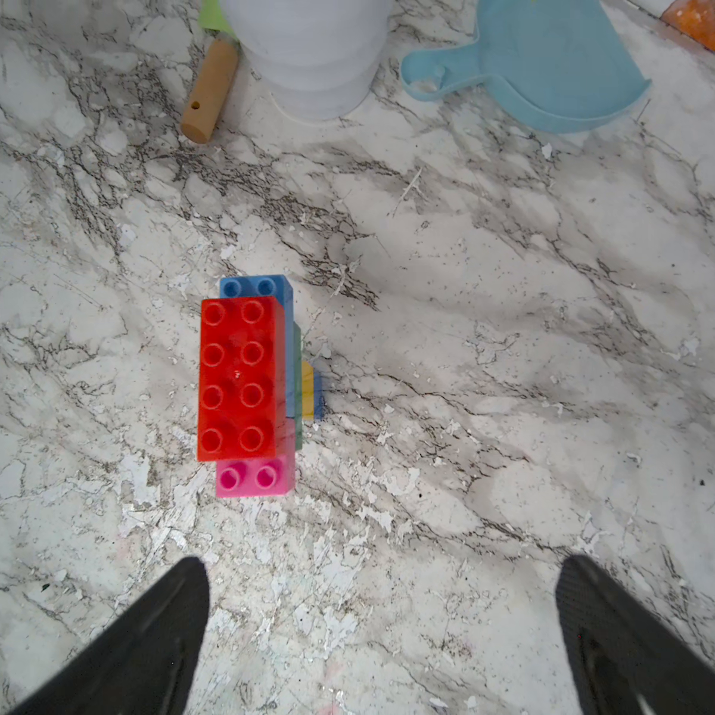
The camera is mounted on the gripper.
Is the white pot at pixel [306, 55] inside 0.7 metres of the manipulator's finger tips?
Yes.
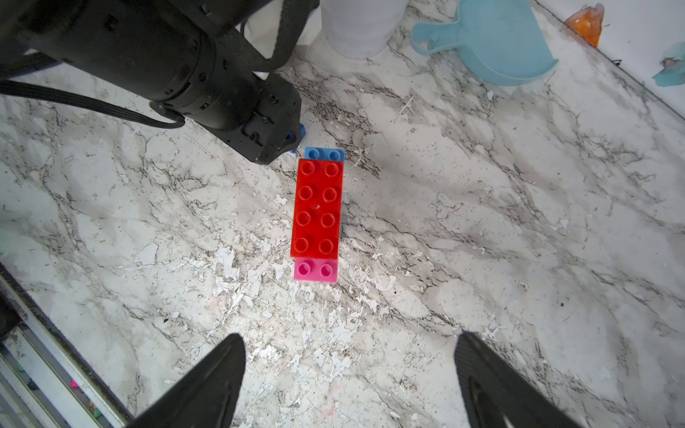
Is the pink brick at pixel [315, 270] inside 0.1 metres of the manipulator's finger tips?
Yes.
